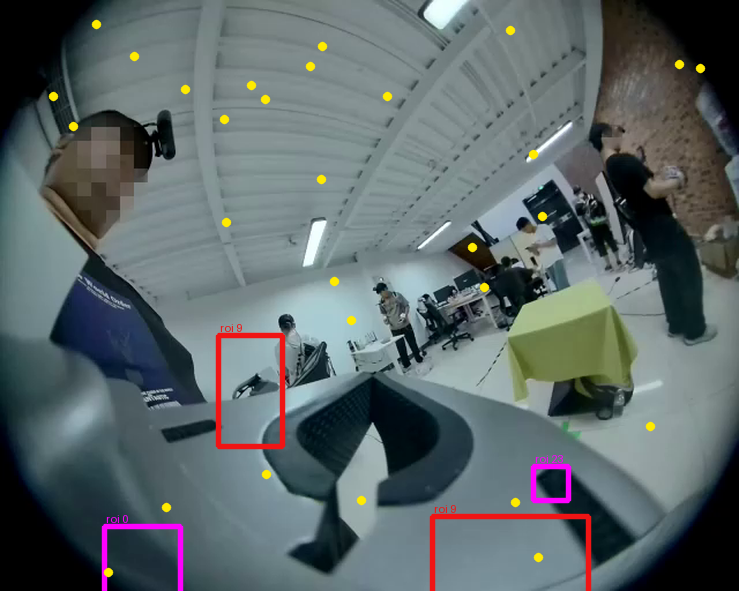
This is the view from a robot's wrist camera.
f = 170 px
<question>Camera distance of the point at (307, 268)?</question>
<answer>~3.77 m</answer>
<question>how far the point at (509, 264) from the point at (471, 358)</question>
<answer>~1.71 m</answer>
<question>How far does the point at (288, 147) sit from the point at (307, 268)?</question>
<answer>~2.68 m</answer>
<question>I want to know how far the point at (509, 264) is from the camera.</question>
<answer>~2.53 m</answer>
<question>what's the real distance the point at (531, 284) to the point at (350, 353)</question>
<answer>~3.49 m</answer>
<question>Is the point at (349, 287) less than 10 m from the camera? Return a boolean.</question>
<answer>true</answer>
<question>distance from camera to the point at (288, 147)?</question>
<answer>~1.33 m</answer>
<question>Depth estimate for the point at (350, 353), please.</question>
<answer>~3.50 m</answer>
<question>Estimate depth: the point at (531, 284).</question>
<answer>~2.12 m</answer>
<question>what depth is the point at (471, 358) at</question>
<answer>~2.46 m</answer>
